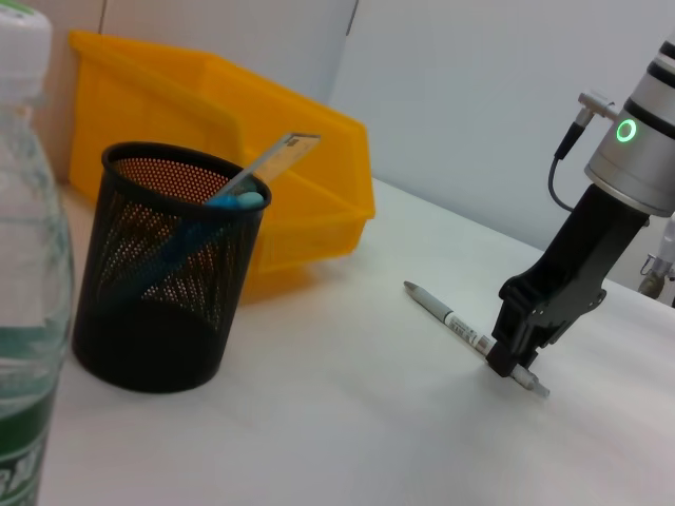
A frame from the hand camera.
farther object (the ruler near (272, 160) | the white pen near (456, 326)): the white pen
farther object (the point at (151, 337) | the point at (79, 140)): the point at (79, 140)
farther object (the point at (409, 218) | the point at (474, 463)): the point at (409, 218)
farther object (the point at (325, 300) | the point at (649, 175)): the point at (325, 300)
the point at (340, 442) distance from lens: 332 millimeters
